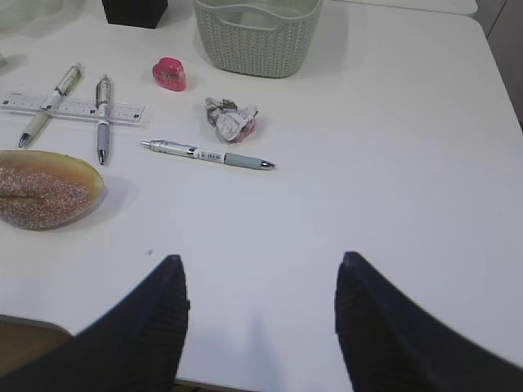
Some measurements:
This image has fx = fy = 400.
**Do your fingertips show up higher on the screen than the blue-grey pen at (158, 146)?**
No.

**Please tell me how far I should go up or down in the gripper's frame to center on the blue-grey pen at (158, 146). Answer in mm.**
It's 72 millimeters down in the gripper's frame.

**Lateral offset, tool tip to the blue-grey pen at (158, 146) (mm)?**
I'd say 103 millimeters left.

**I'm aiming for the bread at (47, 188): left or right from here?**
Left!

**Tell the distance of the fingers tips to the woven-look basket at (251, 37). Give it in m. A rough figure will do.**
0.40 meters away.

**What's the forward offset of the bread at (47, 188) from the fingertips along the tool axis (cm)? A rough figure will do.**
21 centimeters more.

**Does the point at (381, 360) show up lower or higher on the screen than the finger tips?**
In the picture, the point at (381, 360) appears lower than the finger tips.

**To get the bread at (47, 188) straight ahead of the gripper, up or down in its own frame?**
It's down.

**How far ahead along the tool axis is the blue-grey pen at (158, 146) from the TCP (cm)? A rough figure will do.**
31 centimeters from the fingertips.

